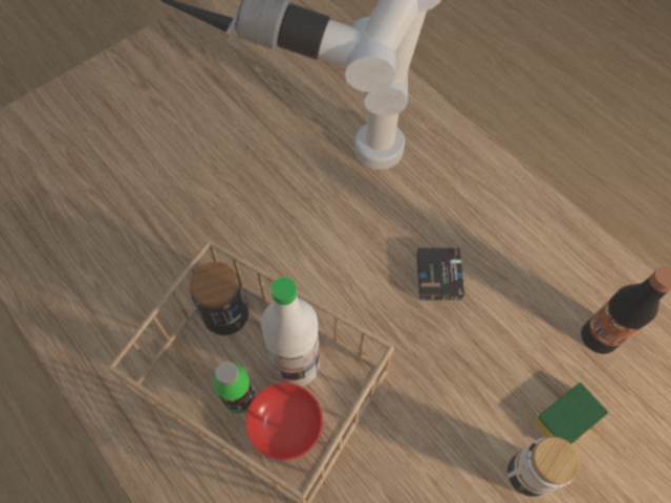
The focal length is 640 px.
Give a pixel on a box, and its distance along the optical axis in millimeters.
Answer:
(439, 274), 1063 millimeters

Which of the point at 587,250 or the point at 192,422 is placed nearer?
the point at 192,422

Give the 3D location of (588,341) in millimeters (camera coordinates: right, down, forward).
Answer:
(401, 142, 1024)

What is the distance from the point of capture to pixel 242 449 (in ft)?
3.14

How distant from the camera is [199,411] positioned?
983 mm

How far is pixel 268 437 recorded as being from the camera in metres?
0.96

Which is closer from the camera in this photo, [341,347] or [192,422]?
[192,422]

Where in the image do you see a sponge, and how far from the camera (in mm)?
(571, 415), 955 mm

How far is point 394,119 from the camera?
43.37 inches

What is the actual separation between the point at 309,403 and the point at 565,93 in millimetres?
1654

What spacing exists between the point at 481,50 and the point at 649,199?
0.77 meters

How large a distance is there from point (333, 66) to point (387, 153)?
0.869 ft

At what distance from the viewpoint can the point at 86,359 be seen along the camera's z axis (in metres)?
1.02

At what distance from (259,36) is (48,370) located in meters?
0.62

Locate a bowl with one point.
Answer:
[284,421]

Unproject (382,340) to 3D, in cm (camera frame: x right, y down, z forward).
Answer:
(6.6, 12.6, 90.6)

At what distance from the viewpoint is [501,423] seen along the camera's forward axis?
98.0 cm

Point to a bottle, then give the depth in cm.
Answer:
(627, 311), 90.5 cm

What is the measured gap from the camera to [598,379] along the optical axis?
1.01 meters

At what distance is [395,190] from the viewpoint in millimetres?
1171

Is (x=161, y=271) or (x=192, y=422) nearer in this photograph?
(x=192, y=422)
